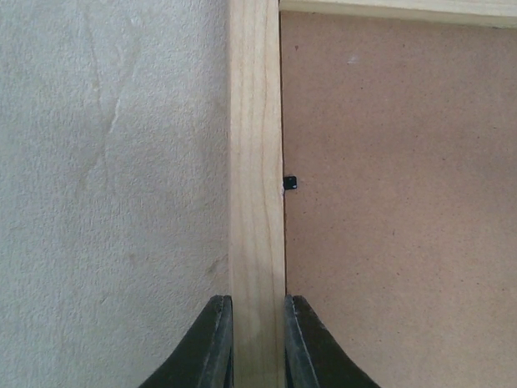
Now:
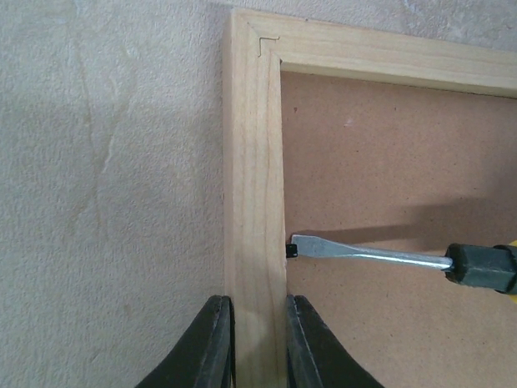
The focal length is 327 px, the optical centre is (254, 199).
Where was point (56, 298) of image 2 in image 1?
[70, 245]
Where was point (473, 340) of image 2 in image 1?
[488, 304]
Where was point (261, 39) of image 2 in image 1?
out of view
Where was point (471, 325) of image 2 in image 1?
[486, 288]
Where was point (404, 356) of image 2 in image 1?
[408, 316]
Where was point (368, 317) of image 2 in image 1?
[370, 274]
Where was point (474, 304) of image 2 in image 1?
[491, 266]
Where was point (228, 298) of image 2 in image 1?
on the gripper
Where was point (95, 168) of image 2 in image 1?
[103, 128]
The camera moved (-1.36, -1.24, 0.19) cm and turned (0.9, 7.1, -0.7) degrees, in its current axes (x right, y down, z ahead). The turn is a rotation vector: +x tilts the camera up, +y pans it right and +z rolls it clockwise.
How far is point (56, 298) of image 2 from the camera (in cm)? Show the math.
Same point in image 1: (70, 245)
Lens distortion: small
With the camera's turn undone = (70, 245) rotated by (-0.9, -7.1, 0.7) degrees = (11, 252)
Shift in y = 252 - 298 = -46 px
Pixels from centre = 252 - 199 = 53 px
Depth = (focal length · move down - pixels from centre · move ahead) / shift = (327 · (-1.24) - 53 · 0.19) / (-46) = (-405.48 - 10.07) / (-46) = -415.55 / (-46) = 9.0 cm
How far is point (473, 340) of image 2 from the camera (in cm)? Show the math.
Same point in image 1: (488, 304)
Lens distortion: small
With the camera's turn undone = (488, 304) rotated by (-0.9, -7.1, 0.7) degrees = (431, 304)
Shift in x = 431 - 473 = -42 px
Pixels from centre = 431 - 254 = 177 px
Depth = (focal length · move right - pixels from centre · move ahead) / shift = (327 · (-1.36) - 177 · 0.19) / (-42) = (-444.72 - 33.63) / (-42) = -478.35 / (-42) = 11.4 cm
